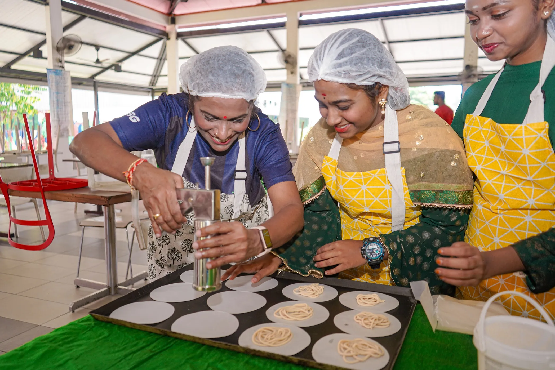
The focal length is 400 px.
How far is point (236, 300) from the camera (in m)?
1.318
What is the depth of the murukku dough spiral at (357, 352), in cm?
101.2
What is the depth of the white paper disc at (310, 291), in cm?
138.7
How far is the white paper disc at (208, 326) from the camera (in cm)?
115.2
